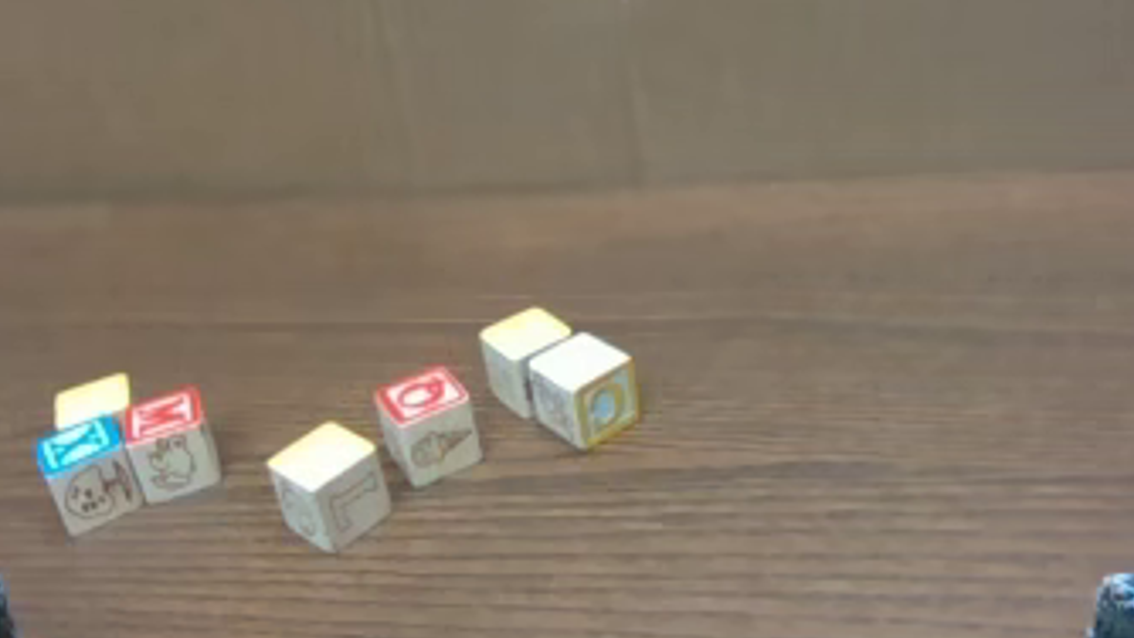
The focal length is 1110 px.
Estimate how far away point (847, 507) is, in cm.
37.4
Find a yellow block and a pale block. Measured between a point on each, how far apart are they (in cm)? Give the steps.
Yellow block: pixel (89, 402), depth ≈ 46.3 cm
Pale block: pixel (331, 486), depth ≈ 39.0 cm
Gap across the image ≈ 11.8 cm
Depth gap = 46.3 − 39.0 = 7.3 cm
Straight-line distance = √(gap across the image² + depth gap²) = √(11.8² + 7.3²) = 13.9 cm
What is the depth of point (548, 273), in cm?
57.0
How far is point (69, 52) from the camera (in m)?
0.75
